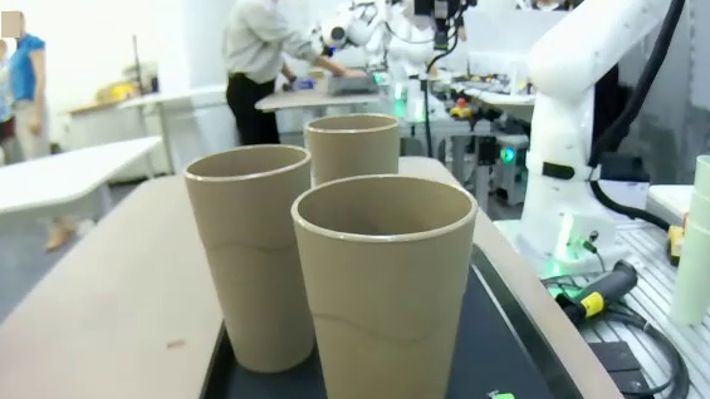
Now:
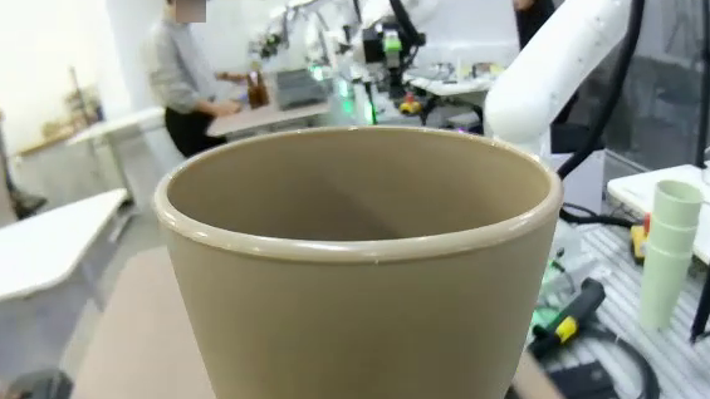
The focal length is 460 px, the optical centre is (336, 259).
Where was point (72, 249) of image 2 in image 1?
[95, 175]
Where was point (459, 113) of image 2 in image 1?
[508, 132]
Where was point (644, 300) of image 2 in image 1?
[677, 295]
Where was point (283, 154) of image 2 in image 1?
moved
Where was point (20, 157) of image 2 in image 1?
[69, 116]
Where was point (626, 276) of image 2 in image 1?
[660, 273]
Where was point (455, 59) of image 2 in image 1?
[511, 72]
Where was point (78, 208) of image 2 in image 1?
[112, 148]
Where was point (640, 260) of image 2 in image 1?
[675, 259]
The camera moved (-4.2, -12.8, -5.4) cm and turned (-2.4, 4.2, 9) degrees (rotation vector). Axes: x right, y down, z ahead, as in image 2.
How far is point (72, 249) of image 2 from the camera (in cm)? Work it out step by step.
Match in image 1: (95, 175)
Lens distortion: too large to triangulate
Depth ≈ 106.1 cm
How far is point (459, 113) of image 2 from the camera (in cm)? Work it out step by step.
Match in image 1: (508, 132)
Lens distortion: too large to triangulate
Depth ≈ 289.5 cm
